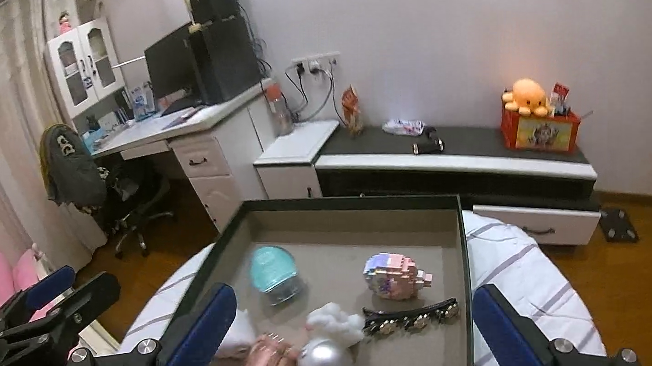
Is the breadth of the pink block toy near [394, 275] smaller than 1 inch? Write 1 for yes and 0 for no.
0
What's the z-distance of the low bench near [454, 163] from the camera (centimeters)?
Maybe 98.4 centimeters.
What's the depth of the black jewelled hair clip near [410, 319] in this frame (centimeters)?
I'd say 24.3 centimeters.
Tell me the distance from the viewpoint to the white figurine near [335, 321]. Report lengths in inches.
The depth is 8.4 inches.
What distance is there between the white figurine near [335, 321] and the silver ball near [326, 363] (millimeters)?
They're about 35 millimeters apart.
